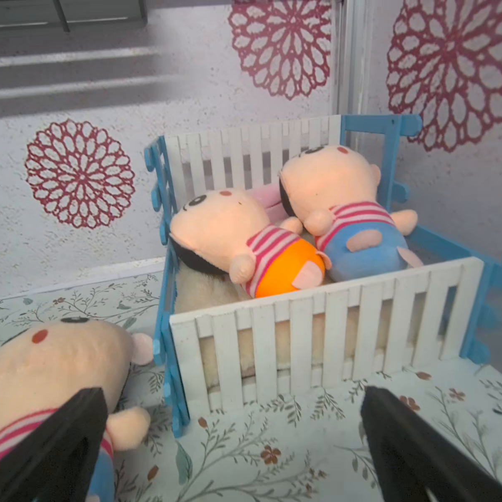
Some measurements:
### how far do the fingers have to go forward to get to the plush doll near [73, 354]
Close to 9.6 centimetres.

### Estimate how far the plush doll near [73, 354] sits to the left or right of the gripper tips.
12.5 centimetres left, more or less.

